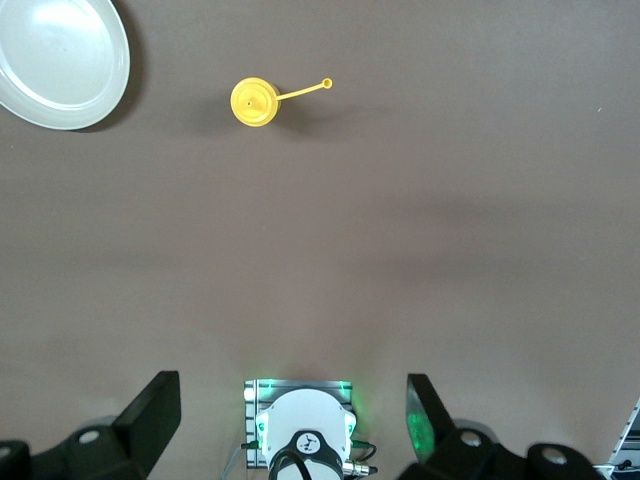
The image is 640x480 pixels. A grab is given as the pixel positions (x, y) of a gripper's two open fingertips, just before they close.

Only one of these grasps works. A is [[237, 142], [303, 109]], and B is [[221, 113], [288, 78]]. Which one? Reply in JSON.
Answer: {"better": "B", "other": "slips"}

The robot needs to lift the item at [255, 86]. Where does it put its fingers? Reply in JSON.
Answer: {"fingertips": [[238, 69], [284, 121]]}

